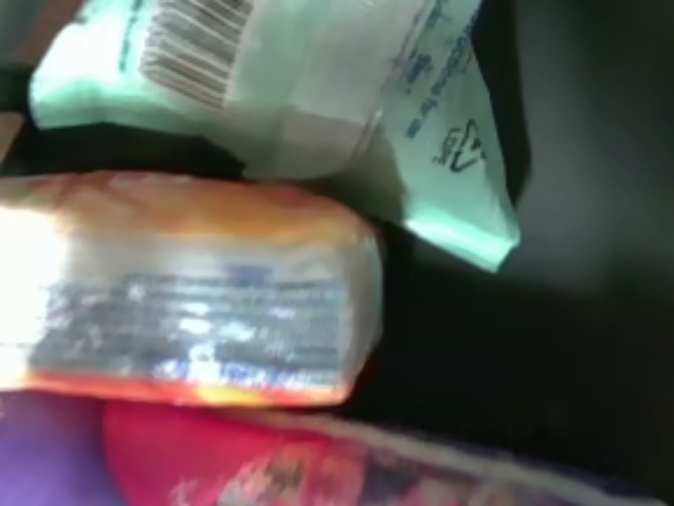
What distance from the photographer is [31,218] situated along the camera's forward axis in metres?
0.105

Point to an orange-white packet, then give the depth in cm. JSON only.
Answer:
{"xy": [117, 294], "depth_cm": 10.5}

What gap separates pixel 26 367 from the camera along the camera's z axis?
10.9 cm

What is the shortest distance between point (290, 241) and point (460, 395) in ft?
0.224

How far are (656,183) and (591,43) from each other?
0.093ft

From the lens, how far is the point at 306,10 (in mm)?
104

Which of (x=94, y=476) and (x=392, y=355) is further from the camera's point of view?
(x=392, y=355)

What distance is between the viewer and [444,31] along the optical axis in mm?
104

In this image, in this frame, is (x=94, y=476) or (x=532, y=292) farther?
(x=532, y=292)

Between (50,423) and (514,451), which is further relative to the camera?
(514,451)

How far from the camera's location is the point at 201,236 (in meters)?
0.102

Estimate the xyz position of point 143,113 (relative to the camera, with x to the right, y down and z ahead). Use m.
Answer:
(-0.031, -0.022, 0.118)

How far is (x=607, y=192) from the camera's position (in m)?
0.142

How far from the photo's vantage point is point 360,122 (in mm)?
109

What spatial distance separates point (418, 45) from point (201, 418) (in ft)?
0.211

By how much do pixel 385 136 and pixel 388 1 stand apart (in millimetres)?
19

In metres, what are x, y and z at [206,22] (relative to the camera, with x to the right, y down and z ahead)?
(-0.019, -0.034, 0.109)

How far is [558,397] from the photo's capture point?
15.2 cm
